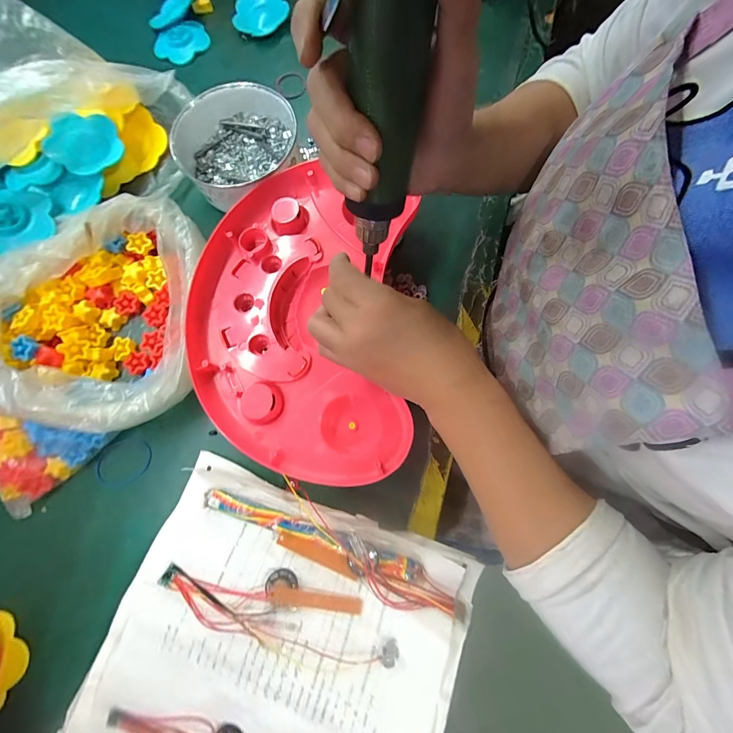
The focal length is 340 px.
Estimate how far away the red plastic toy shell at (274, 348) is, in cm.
35.0
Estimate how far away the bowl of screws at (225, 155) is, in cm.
40.0
